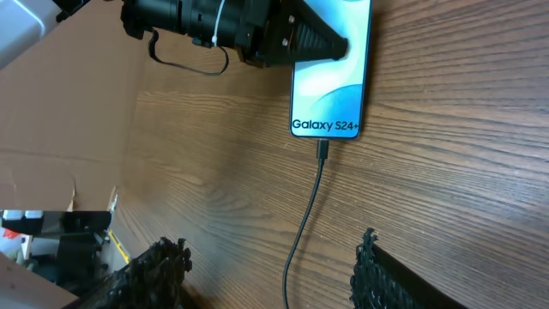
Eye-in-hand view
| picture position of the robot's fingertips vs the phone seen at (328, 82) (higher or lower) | Lower. |
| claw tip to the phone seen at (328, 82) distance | 224 mm. |
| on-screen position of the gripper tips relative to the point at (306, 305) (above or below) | Above. |
